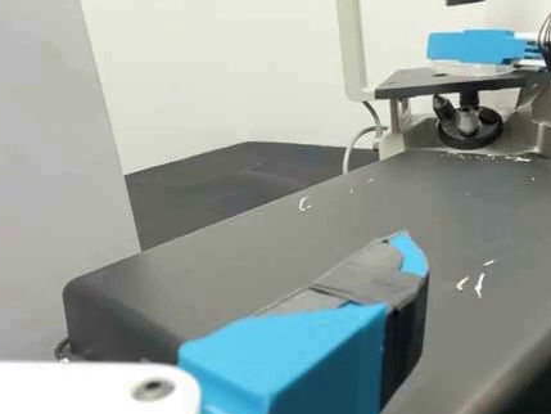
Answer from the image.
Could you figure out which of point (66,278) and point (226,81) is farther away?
point (226,81)
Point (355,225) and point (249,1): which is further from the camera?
point (249,1)
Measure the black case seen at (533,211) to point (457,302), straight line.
0.118 m
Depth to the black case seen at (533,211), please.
0.329 m
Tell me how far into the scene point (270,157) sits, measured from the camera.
1.018 m
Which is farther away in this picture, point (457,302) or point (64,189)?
point (64,189)
